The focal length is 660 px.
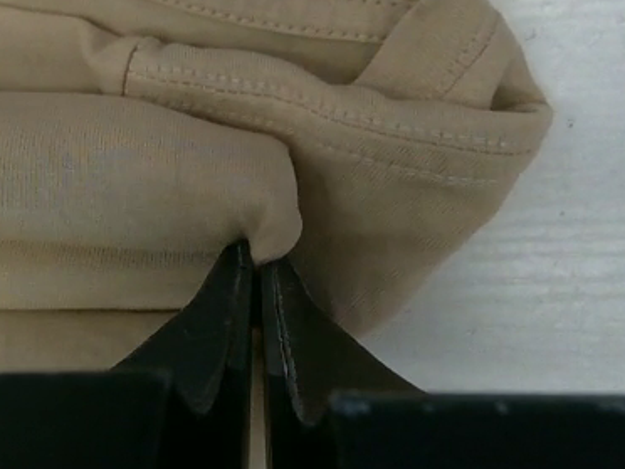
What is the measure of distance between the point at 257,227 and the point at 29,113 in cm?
5.4

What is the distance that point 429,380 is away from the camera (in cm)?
16.6

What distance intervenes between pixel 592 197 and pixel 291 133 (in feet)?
0.223

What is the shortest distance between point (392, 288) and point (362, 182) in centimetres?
2.5

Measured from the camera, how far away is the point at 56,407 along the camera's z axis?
33 millimetres

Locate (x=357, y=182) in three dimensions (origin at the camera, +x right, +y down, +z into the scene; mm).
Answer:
(9, -11, 136)

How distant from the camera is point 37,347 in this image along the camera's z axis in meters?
0.150

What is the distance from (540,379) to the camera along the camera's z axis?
16.3cm

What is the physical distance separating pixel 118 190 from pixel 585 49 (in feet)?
0.331

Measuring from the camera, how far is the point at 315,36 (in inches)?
5.42

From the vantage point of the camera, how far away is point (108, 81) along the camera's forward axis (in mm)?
140

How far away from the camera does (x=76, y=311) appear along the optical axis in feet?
0.498

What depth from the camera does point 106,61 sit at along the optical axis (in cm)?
13.8

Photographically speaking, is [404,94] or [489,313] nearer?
[404,94]

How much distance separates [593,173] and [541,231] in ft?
0.054

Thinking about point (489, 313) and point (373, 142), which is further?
point (489, 313)

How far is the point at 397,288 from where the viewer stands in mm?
146

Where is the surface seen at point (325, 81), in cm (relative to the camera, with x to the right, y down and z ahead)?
(0.3, -3.3, 14.1)

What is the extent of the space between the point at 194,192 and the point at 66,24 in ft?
0.166

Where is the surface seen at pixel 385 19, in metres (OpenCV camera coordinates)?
(0.015, -0.045, 0.135)
